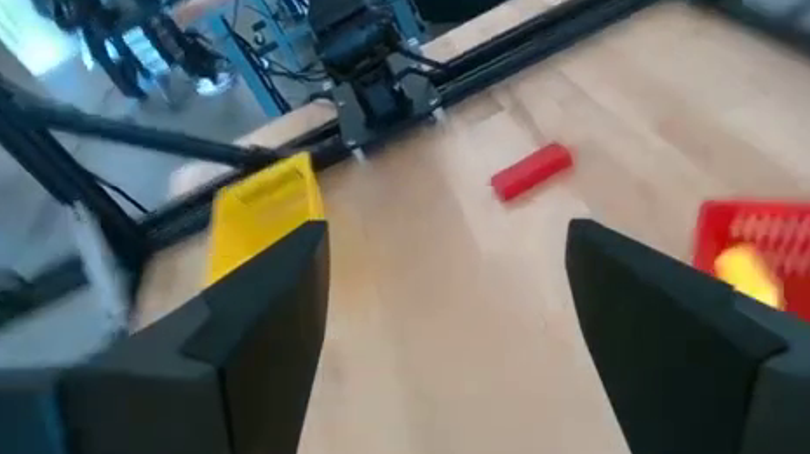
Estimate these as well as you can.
Guess how far the red wedge block at [549, 160] is from the lens. Use a full sentence. -> The red wedge block at [549, 160] has a depth from the camera of 51.1 cm.
which way to nudge the arm for the red wedge block at [549, 160], left or right
Use a full sentence. -> For alignment with the red wedge block at [549, 160], the direction of travel is right.
